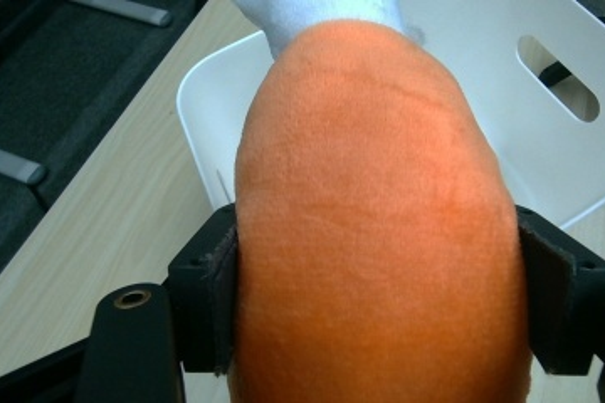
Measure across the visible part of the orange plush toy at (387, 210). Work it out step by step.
Physical size ≈ 6.0 cm
Edge pixels: (237, 210), (513, 210)
Size in pixels = 513 - 237 = 276 px
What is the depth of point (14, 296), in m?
0.323
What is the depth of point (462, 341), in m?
0.068
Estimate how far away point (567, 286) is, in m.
0.068
